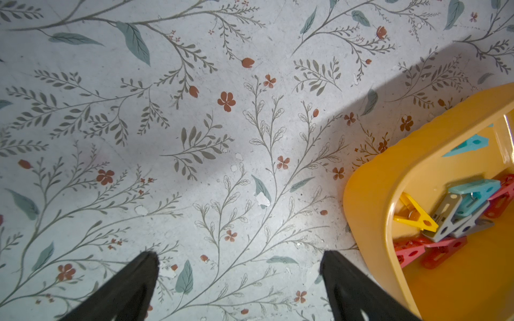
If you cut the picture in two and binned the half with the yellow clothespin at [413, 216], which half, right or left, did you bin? right
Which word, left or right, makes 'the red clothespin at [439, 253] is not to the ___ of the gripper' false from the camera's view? right
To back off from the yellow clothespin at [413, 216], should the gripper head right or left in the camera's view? left
